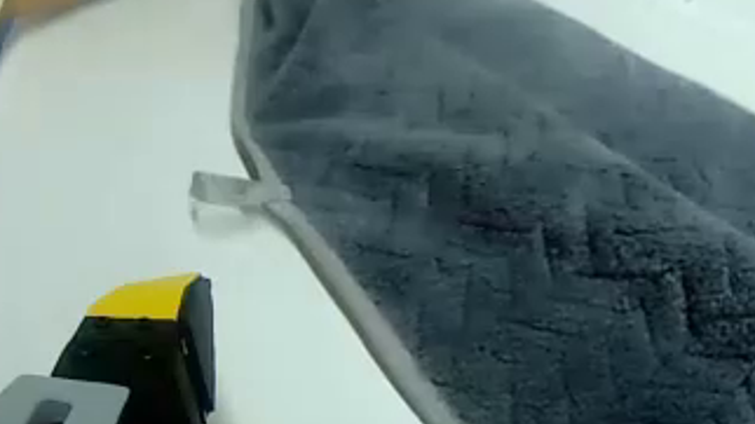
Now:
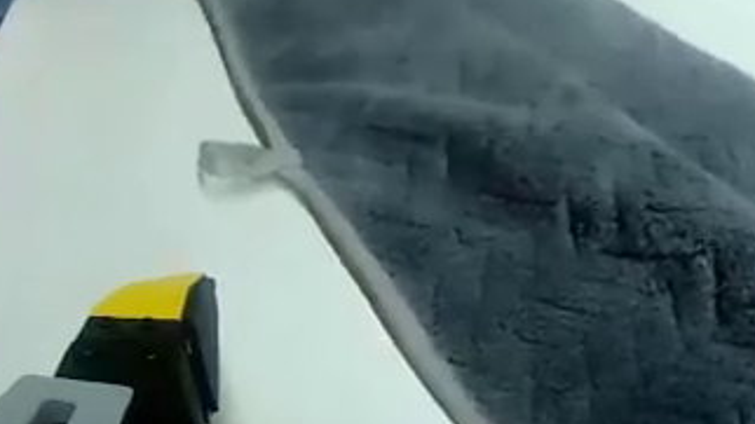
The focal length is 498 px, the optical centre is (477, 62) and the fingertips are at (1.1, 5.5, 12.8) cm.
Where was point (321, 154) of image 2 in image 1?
[309, 189]
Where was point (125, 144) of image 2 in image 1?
[122, 177]
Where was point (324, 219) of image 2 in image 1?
[311, 250]
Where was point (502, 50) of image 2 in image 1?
[477, 82]
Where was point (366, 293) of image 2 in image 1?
[351, 320]
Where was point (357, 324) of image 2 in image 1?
[346, 349]
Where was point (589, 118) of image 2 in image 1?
[560, 146]
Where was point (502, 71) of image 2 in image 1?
[477, 103]
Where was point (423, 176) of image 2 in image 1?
[405, 209]
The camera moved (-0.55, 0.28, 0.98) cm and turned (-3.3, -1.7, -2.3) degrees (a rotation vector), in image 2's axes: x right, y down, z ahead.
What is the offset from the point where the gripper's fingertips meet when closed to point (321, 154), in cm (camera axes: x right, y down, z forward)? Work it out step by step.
Match in image 1: (309, 189)
Lens distortion: small
Corrected for the turn = (309, 189) rotated by (3.3, 1.7, 2.3) degrees = (323, 151)
Parallax in y = 151 - 154 = -3 px, too small to triangulate
Estimated depth ≈ 18.9 cm
Right of the camera ≈ -6.2 cm
Down from the camera ≈ 3.7 cm
Offset = (right, down, depth) - fingertips = (-6.2, 3.7, 18.9) - (1.1, 5.5, 12.8) = (-7.3, -1.8, 6.1) cm
Between the fingers? no
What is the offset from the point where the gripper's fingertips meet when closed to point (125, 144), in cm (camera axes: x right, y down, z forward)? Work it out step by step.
Match in image 1: (122, 177)
Lens distortion: too large to triangulate
Estimated depth ≈ 18.0 cm
Right of the camera ≈ -15.8 cm
Down from the camera ≈ 3.7 cm
Offset = (right, down, depth) - fingertips = (-15.8, 3.7, 18.0) - (1.1, 5.5, 12.8) = (-16.9, -1.8, 5.2) cm
Between the fingers? no
